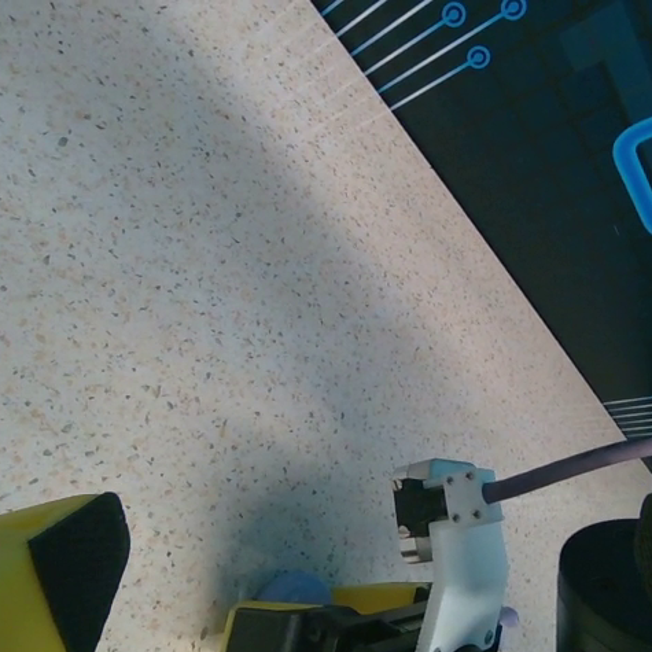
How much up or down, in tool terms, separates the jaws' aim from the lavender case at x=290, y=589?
16.6 centimetres down

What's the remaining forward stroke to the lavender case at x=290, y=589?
11.1 centimetres

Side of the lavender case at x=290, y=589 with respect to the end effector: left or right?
Left

